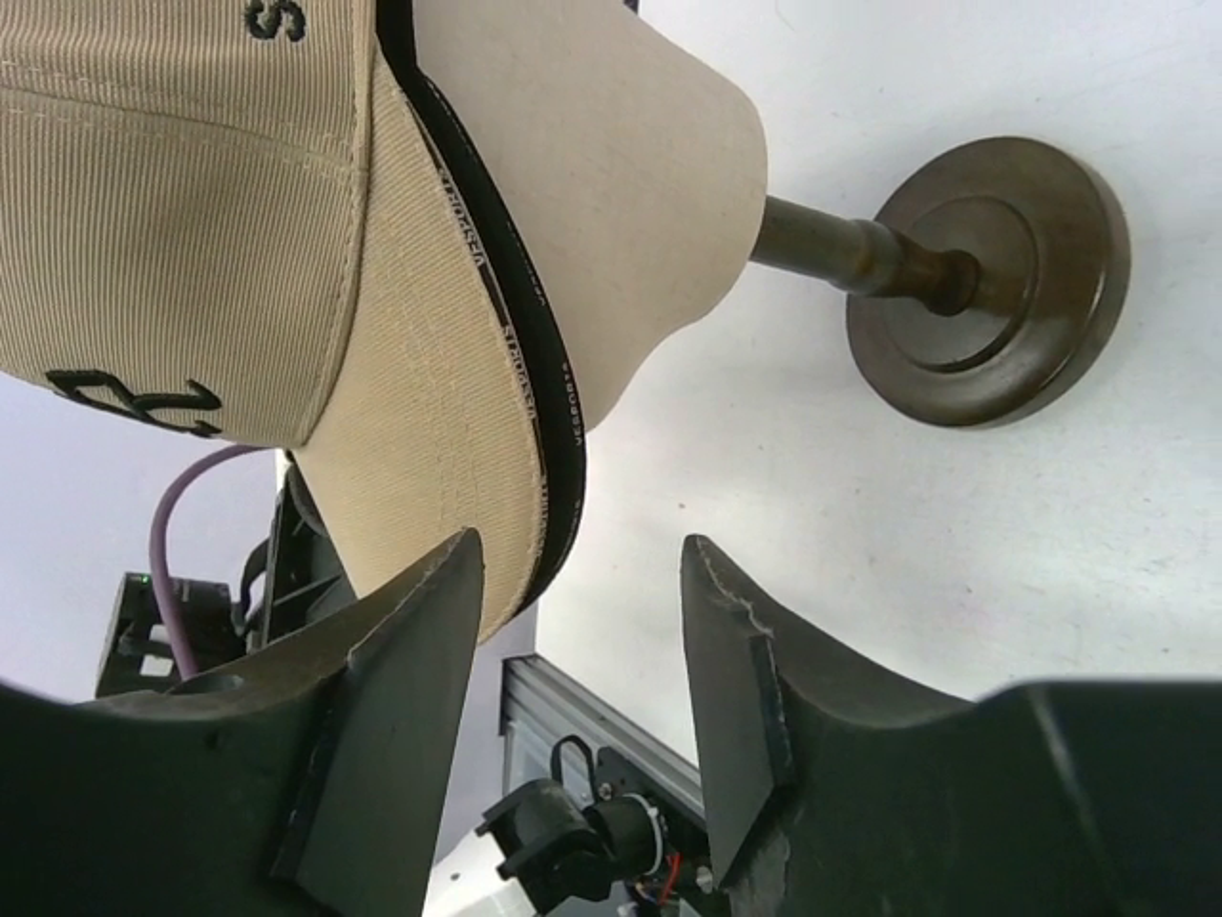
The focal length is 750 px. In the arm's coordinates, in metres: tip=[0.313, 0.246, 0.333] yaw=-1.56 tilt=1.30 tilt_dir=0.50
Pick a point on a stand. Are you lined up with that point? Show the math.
Stand: at (984, 277)
Going straight down, the gripper lands: right of the picture
Gap right in the picture ≈ -0.086 m
Gap up in the picture ≈ 0.149 m
Picture right, in the arm's axes = (cos(yaw), sin(yaw)) = (cos(-1.56), sin(-1.56)) = (0.011, -1.000)
Picture up, in the arm's axes = (-sin(yaw), cos(yaw)) = (1.000, 0.011)
Move = gap right × picture right + gap up × picture up = -0.086 × (0.011, -1.000) + 0.149 × (1.000, 0.011) = (0.148, 0.088) m
New position = tip + move = (0.313, 0.246) + (0.148, 0.088) = (0.461, 0.334) m
Length of the move = √(0.148² + 0.088²) = 0.172 m
Lined up (within 0.02 m)? 0.172 ≥ 0.02, so no
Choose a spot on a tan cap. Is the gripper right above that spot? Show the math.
Tan cap: at (172, 211)
Going straight down, the gripper lands: right of the picture
Gap right in the picture ≈ -0.044 m
Gap up in the picture ≈ 0.071 m
Picture right, in the arm's axes = (cos(yaw), sin(yaw)) = (cos(-1.56), sin(-1.56)) = (0.011, -1.000)
Picture up, in the arm's axes = (-sin(yaw), cos(yaw)) = (1.000, 0.011)
Move = gap right × picture right + gap up × picture up = -0.044 × (0.011, -1.000) + 0.071 × (1.000, 0.011) = (0.071, 0.045) m
New position = tip + move = (0.313, 0.246) + (0.071, 0.045) = (0.384, 0.291) m
Length of the move = √(0.071² + 0.045²) = 0.084 m
Lined up (within 0.02 m)? 0.084 ≥ 0.02, so no
